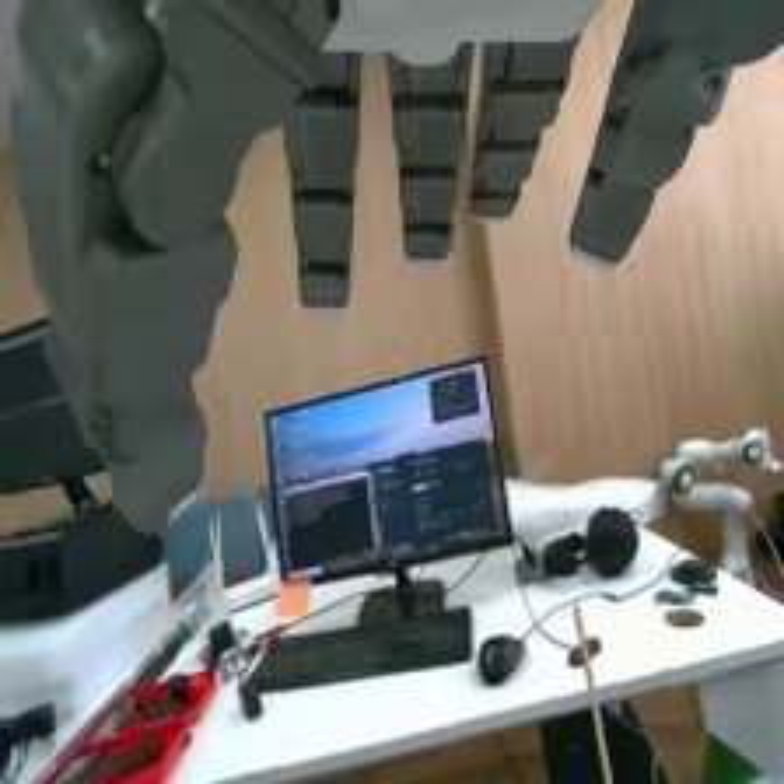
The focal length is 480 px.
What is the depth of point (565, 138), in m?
2.53
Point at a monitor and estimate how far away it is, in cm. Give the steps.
Position in the image: (397, 474)
Opposite edges: (272, 488), (494, 457)
Apparent size = √((494 - 272)² + (488 - 457)²) = 224 px
Real size ≈ 51.4 cm
Depth = focal length · real size / apparent size = 480 · 51.4 / 224 = 110.1 cm
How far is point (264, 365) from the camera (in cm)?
271.5
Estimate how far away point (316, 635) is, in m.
1.01
